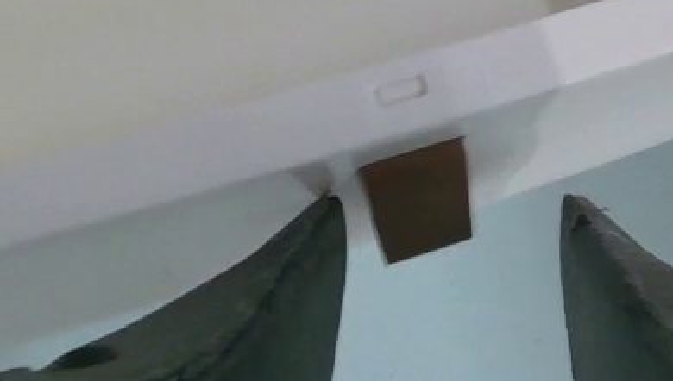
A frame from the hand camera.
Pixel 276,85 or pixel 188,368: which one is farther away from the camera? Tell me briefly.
Between pixel 276,85 and pixel 188,368, the more distant from the lens is pixel 276,85.
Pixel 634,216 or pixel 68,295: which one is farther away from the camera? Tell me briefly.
Between pixel 634,216 and pixel 68,295, the more distant from the lens is pixel 634,216.
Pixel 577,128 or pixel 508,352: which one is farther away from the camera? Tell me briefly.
Between pixel 577,128 and pixel 508,352, the more distant from the lens is pixel 508,352.
